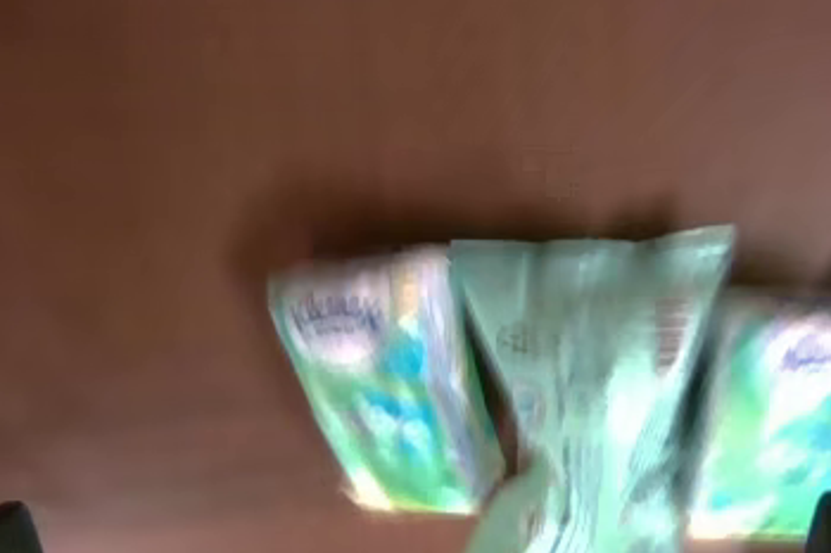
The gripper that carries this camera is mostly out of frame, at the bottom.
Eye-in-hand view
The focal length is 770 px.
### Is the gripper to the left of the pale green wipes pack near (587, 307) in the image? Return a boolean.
True

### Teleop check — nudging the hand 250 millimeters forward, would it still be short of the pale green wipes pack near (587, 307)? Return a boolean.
False

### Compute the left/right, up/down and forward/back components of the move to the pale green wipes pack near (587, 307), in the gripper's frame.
45 millimeters right, 34 millimeters down, 122 millimeters forward

